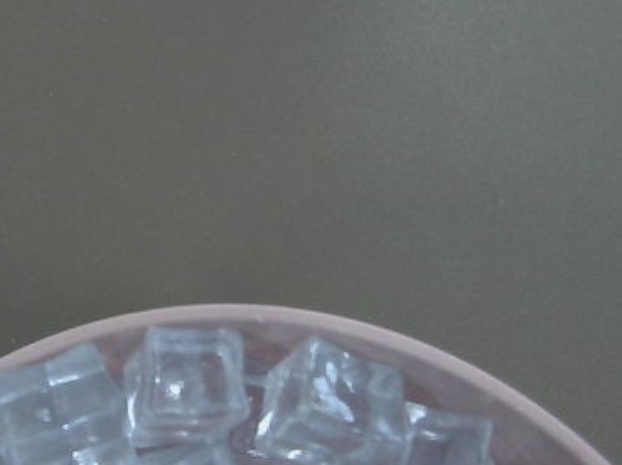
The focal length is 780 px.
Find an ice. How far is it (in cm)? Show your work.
Position in the image: (59, 408)
Edges: (4, 440), (123, 402)
Span in the image = √((123 − 4)² + (440 − 402)²) = 125 px
Real span ≈ 2.5 cm
Distance from the camera = focal length × real span / span in the image = 780 × 2.5 / 125 = 15.6 cm
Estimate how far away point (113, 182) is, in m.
0.281
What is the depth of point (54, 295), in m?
0.269
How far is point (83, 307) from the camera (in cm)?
26.7
